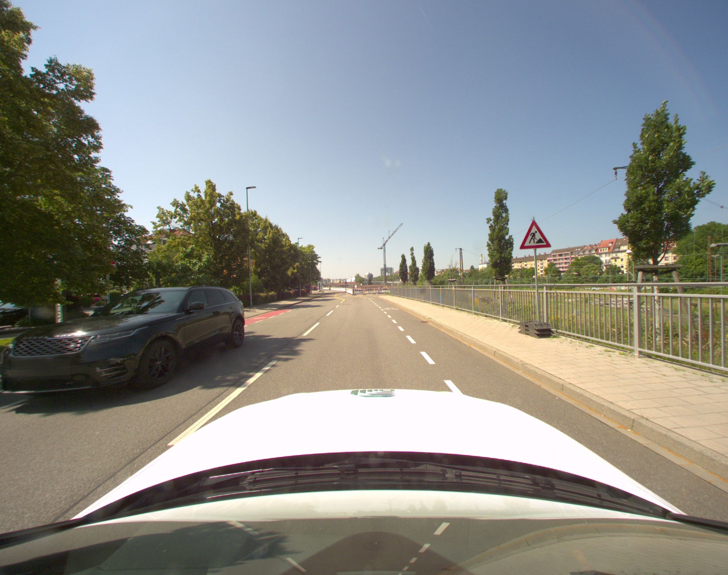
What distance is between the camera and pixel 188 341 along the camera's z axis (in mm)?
5213

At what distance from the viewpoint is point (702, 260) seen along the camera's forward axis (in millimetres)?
71972

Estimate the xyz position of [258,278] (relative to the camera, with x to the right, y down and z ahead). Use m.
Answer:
(-12.55, -0.87, 30.86)

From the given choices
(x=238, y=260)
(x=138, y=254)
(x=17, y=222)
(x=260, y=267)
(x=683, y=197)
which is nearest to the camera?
(x=683, y=197)

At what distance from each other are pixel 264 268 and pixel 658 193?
34899mm

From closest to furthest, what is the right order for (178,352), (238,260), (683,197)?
(178,352), (683,197), (238,260)

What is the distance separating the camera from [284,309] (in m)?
21.4

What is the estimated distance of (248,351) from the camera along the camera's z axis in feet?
22.0

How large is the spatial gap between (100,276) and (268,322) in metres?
5.93

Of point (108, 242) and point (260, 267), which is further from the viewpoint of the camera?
point (260, 267)

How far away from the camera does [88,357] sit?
3.92 metres

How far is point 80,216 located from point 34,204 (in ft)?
3.68

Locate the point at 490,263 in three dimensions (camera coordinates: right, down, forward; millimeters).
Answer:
(5977, -1096, 13368)

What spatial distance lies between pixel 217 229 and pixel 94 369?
2209cm

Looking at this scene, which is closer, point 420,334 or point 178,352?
point 178,352

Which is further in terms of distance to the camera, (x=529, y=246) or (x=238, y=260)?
(x=238, y=260)

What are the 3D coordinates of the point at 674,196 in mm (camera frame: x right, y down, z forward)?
(6457, -1863, 5754)

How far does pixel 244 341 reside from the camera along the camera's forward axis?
25.1ft

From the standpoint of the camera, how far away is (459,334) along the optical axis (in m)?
8.06

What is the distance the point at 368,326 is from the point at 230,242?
17.0 meters

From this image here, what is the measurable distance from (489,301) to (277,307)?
54.8ft

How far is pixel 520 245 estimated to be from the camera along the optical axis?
6.93m

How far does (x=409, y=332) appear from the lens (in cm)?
882
